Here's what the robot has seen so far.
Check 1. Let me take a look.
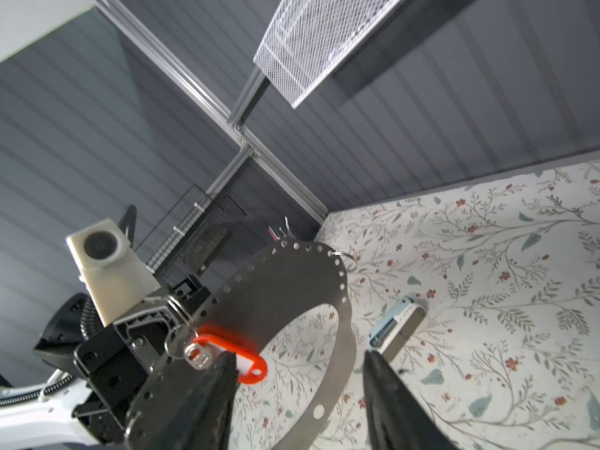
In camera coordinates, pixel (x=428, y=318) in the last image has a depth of 41.0 cm.
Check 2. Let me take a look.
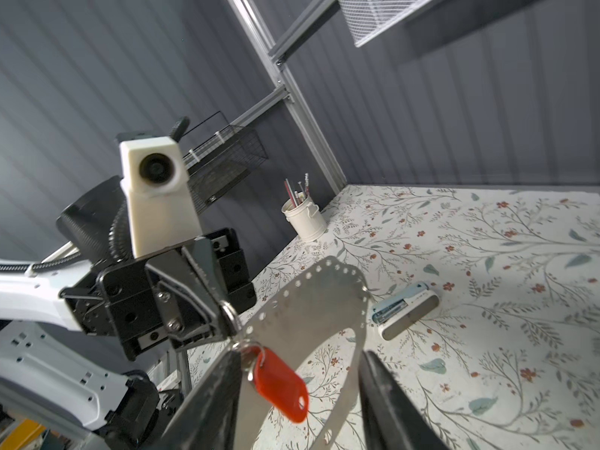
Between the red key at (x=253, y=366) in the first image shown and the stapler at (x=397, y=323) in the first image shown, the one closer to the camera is the red key.
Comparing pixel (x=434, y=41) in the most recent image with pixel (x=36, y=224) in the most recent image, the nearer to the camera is pixel (x=434, y=41) in the most recent image.
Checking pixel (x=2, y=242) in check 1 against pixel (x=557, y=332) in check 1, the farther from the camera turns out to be pixel (x=2, y=242) in check 1.
